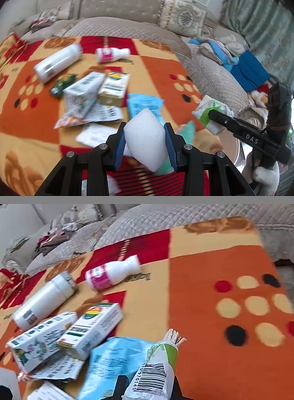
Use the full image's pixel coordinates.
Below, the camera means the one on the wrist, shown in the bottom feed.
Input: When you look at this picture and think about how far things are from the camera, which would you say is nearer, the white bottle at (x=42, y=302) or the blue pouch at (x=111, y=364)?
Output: blue pouch
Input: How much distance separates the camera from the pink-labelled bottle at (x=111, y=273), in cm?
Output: 39.0
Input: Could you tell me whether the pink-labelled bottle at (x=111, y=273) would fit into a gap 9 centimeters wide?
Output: Yes
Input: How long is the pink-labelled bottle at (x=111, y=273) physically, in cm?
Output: 11.1
